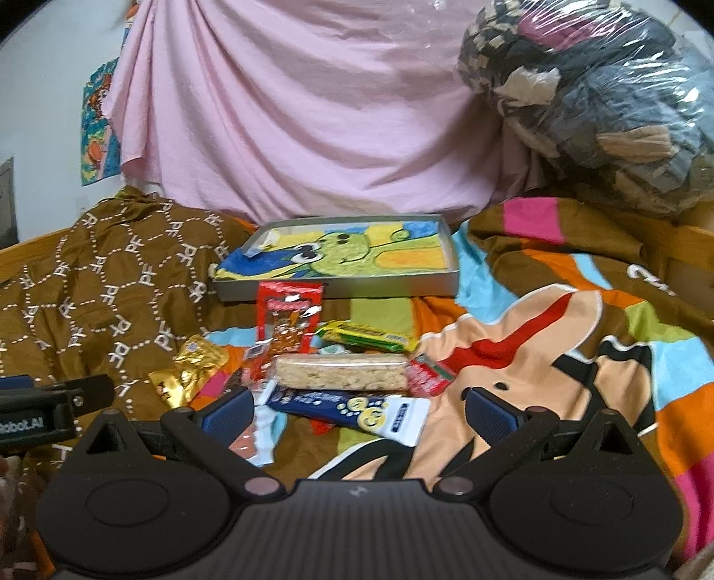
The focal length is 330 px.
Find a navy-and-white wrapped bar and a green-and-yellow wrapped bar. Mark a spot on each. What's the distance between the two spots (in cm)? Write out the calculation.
Navy-and-white wrapped bar: at (353, 408), depth: about 27.7 cm
Green-and-yellow wrapped bar: at (366, 337), depth: about 35.1 cm
Difference in the image plane: about 5.8 cm
Depth difference = 35.1 - 27.7 = 7.4 cm
Straight-line distance = sqrt(difference in the image plane^2 + depth difference^2) = sqrt(5.8^2 + 7.4^2) = 9.4 cm
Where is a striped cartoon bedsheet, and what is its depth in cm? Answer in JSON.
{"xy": [558, 339], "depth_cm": 28.0}
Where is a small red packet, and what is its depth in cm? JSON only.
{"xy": [429, 375], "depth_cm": 33.5}
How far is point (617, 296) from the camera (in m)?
0.26
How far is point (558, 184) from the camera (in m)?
0.59
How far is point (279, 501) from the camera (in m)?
0.05
